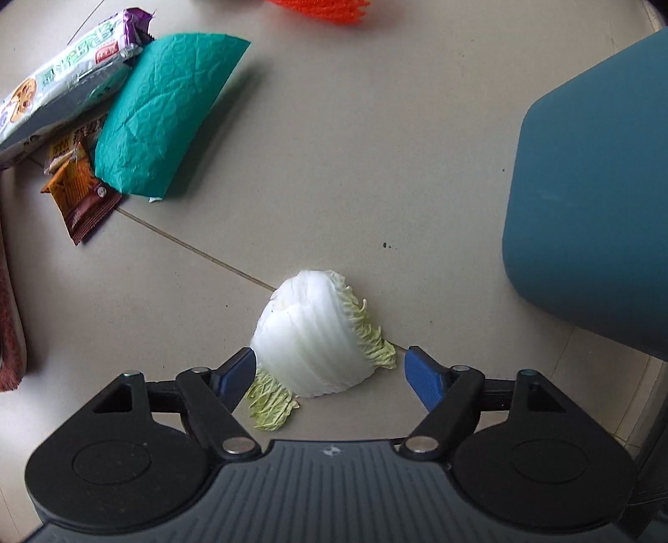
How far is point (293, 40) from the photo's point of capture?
0.182 meters

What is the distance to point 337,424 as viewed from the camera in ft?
0.686

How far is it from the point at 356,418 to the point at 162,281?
0.547 feet

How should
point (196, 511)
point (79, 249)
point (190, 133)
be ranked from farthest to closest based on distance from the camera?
1. point (79, 249)
2. point (190, 133)
3. point (196, 511)

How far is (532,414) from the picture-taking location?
63mm

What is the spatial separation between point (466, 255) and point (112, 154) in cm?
24.2

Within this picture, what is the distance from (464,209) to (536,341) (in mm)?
137

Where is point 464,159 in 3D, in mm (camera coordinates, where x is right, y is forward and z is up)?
(96, 208, 88)

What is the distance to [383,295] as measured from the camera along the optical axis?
0.208 metres

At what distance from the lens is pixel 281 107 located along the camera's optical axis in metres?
0.188

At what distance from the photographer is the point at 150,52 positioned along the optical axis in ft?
0.404

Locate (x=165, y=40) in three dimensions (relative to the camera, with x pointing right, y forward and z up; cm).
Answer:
(-10.0, 12.2, 13.9)

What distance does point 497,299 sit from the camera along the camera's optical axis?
0.728 ft

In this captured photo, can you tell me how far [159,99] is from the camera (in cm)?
12.7

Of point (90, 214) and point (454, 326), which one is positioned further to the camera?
point (454, 326)

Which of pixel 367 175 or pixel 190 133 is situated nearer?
pixel 190 133

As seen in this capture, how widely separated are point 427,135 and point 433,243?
7.9 centimetres
